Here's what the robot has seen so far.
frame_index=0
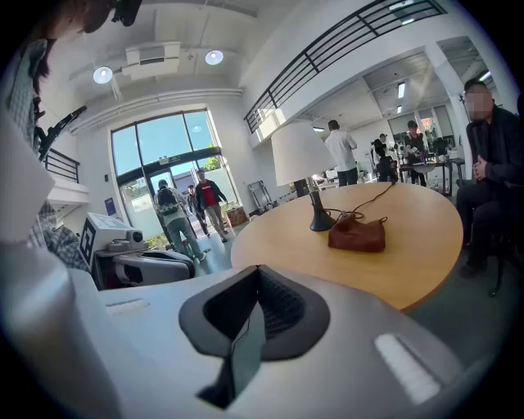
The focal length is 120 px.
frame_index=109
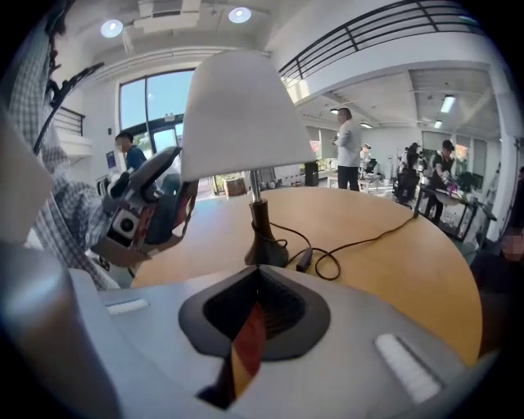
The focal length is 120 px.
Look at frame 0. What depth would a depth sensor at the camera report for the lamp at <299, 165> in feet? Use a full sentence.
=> The lamp at <299, 165> lies at roughly 1.0 feet from the camera.
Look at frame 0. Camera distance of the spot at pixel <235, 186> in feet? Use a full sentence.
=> From where the picture was taken, the spot at pixel <235, 186> is about 12.9 feet away.
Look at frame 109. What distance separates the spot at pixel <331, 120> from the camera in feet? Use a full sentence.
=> The camera is separated from the spot at pixel <331, 120> by 12.3 feet.
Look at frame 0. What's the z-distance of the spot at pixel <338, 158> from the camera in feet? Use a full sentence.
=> Along the camera's viewing axis, the spot at pixel <338, 158> is 5.9 feet out.
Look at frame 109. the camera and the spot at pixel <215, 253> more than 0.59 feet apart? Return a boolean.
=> True
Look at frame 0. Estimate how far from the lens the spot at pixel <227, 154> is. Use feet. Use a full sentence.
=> Looking through the camera, the spot at pixel <227, 154> is about 12.4 feet away.
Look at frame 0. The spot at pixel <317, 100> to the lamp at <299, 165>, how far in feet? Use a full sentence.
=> The segment joining the spot at pixel <317, 100> and the lamp at <299, 165> has a length of 9.6 feet.
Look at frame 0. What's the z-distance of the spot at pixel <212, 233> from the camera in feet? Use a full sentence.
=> The distance between the lens and the spot at pixel <212, 233> is 12.5 feet.
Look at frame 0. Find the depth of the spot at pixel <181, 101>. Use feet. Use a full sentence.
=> The camera is separated from the spot at pixel <181, 101> by 9.4 feet.
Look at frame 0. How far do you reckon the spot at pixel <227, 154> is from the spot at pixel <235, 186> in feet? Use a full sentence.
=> The spot at pixel <227, 154> and the spot at pixel <235, 186> sit about 3.6 feet from each other.
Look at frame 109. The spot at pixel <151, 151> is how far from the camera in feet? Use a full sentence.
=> From the lens, the spot at pixel <151, 151> is about 8.7 feet away.
